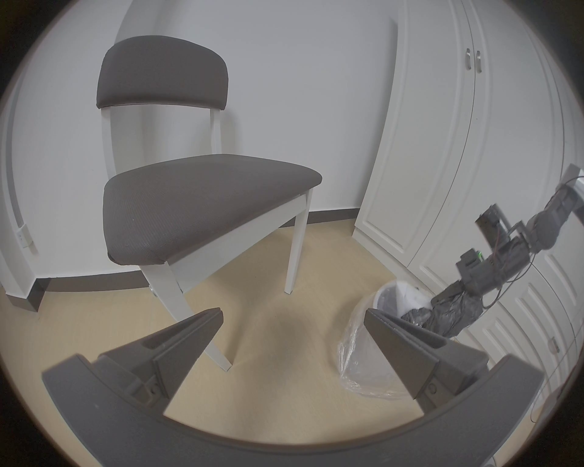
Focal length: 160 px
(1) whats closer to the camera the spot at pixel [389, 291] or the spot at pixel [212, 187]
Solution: spot at pixel [212, 187]
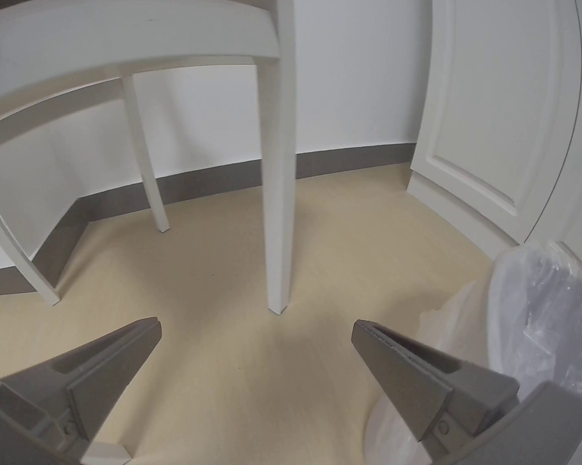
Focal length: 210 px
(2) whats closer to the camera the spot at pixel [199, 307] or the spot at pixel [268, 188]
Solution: spot at pixel [268, 188]
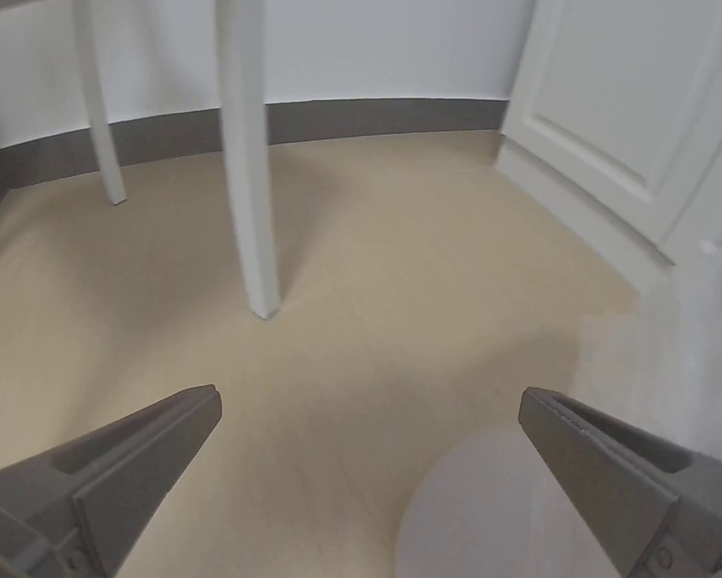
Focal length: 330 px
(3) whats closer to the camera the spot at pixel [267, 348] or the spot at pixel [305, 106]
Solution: spot at pixel [267, 348]
